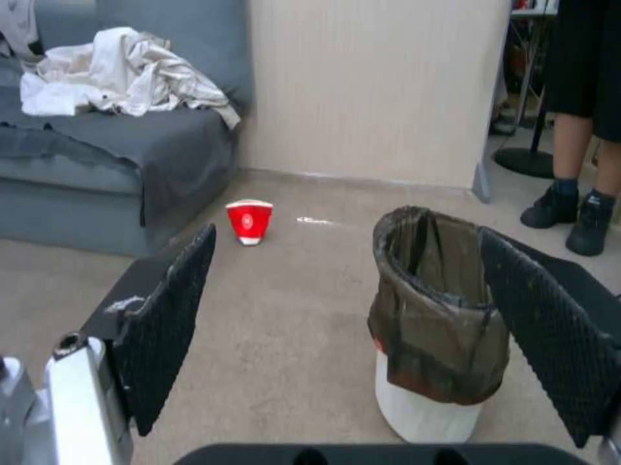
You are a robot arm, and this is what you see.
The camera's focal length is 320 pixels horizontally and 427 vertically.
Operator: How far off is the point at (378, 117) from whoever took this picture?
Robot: 145.0 cm
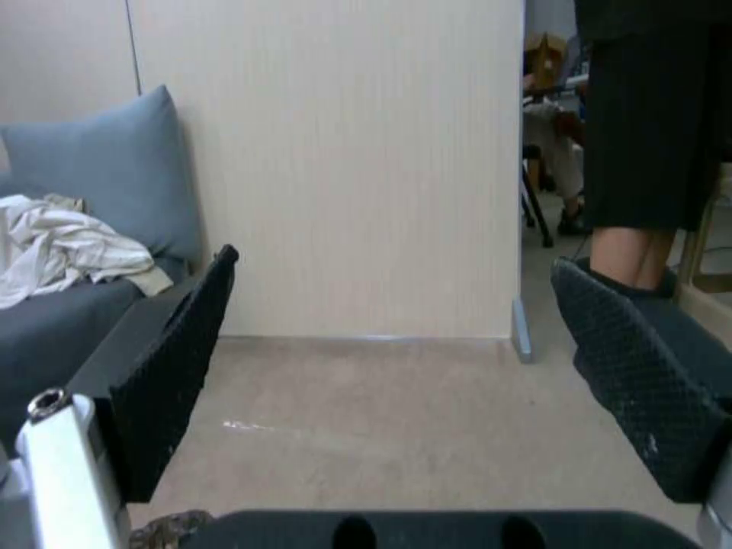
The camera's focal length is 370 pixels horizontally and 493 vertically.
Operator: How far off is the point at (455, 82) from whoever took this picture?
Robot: 108.1 cm
